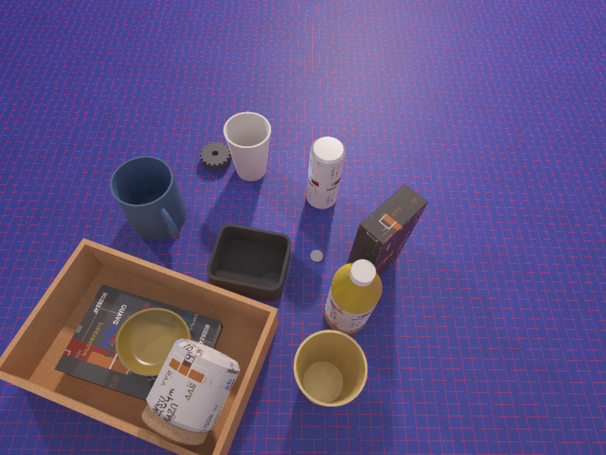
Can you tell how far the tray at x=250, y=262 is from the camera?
0.689 m
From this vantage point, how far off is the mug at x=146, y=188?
0.720 m
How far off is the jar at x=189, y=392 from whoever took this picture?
0.475 m
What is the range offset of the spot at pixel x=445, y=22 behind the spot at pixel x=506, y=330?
0.358 m
